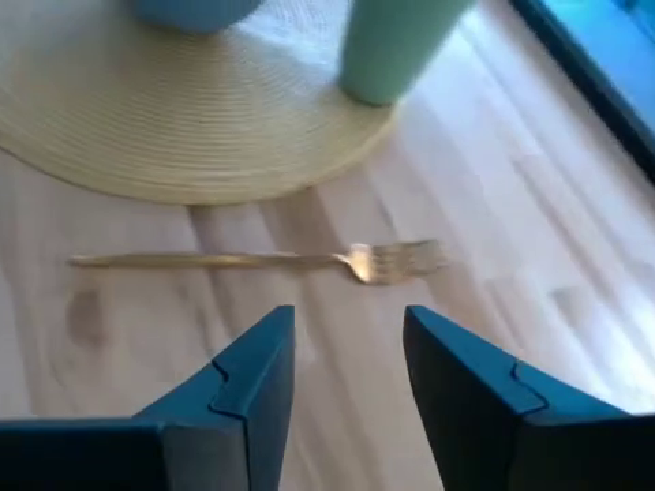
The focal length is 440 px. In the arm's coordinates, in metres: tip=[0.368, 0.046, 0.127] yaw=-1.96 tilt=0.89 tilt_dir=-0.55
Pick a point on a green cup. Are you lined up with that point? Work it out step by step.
Green cup: pixel (397, 27)
Spot straight below the gripper: (282, 414)
Offset right in the picture ≈ 0.056 m
Offset up in the picture ≈ 0.223 m
Picture right, in the arm's axes = (cos(yaw), sin(yaw)) = (cos(-1.96), sin(-1.96)) = (-0.379, -0.925)
Picture up, in the arm's axes = (-sin(yaw), cos(yaw)) = (0.925, -0.379)
Move = offset right × picture right + offset up × picture up = 0.056 × (-0.379, -0.925) + 0.223 × (0.925, -0.379) = (0.185, -0.136) m
New position = tip + move = (0.368, 0.046) + (0.185, -0.136) = (0.553, -0.090) m
Length of the move = √(0.185² + (-0.136)²) = 0.230 m
Lined up (within 0.02 m)? 0.230 ≥ 0.02, so no
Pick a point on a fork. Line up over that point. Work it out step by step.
Fork: pixel (382, 265)
Spot straight below the gripper: (282, 414)
Offset right in the picture ≈ 0.061 m
Offset up in the picture ≈ 0.093 m
Picture right, in the arm's axes = (cos(yaw), sin(yaw)) = (cos(-1.96), sin(-1.96)) = (-0.379, -0.925)
Picture up, in the arm's axes = (-sin(yaw), cos(yaw)) = (0.925, -0.379)
Move = offset right × picture right + offset up × picture up = 0.061 × (-0.379, -0.925) + 0.093 × (0.925, -0.379) = (0.063, -0.092) m
New position = tip + move = (0.368, 0.046) + (0.063, -0.092) = (0.431, -0.046) m
Length of the move = √(0.063² + (-0.092)²) = 0.112 m
Lined up to begin with (within 0.02 m)? 0.112 ≥ 0.02, so no
